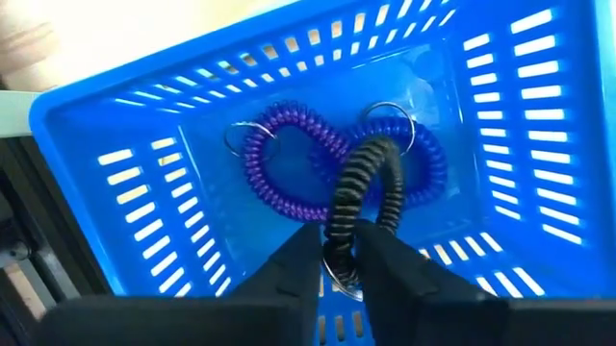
**Question:** Relative to the claw's center line in the wrist camera, how far up or down is the basket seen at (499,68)? Measure in meters. Digits only. Count up as positive.
**Answer:** 0.054

**Question:** How far laterally do the gripper fingers have to travel to be aligned with the basket? Measure in meters. Digits only. Positive means left.
**Answer:** -0.056

**Question:** What is the projected distance from the fingertips to the basket along the approach direction? Measure in meters. Digits only.
**Answer:** 0.019

